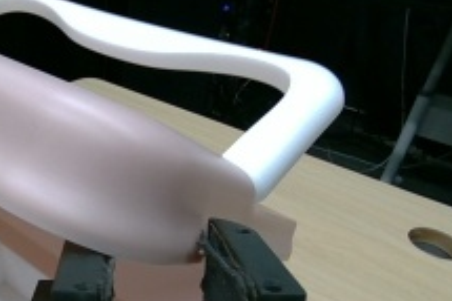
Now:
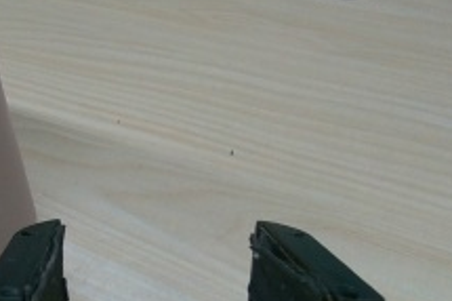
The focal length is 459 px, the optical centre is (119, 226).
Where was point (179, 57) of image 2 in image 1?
[307, 286]
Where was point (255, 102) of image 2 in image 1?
out of view
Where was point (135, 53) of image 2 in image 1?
hidden
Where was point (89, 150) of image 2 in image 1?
out of view
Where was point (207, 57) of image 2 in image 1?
[328, 291]
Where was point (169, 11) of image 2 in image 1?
[296, 238]
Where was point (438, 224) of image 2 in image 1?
out of view
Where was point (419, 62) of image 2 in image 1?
out of view
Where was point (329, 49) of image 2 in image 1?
out of view
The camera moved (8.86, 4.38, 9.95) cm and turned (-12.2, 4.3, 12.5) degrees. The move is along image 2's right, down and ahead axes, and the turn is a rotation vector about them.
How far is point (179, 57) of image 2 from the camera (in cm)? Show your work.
Match in image 1: (307, 286)
Lens distortion: small
With the camera's turn undone = (307, 286) rotated by (12.2, -4.3, -12.5) degrees = (266, 151)
Shift in y = 151 - 57 = 94 px
Pixels from centre = 151 - 226 = -75 px
Depth = (focal length * move down - pixels from centre * move ahead) / shift = (459 * 4.38 - (-75) * 9.95) / 94 = (2010.42 - (-746.25)) / 94 = 2756.67 / 94 = 29.3 cm
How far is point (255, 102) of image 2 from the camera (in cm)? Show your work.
Match in image 1: out of view, so can't triangulate
Estimated depth: about 25.7 cm
